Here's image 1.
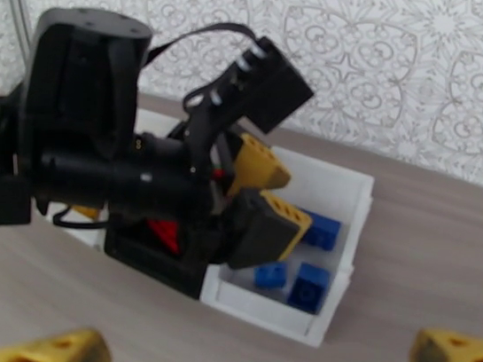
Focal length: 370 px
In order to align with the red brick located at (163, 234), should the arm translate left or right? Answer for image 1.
Left.
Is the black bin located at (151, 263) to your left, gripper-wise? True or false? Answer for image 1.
True.
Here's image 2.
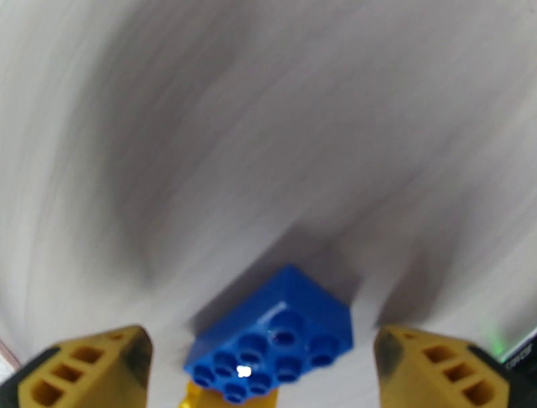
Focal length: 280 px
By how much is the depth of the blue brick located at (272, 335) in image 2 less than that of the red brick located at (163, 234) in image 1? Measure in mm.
324 mm.
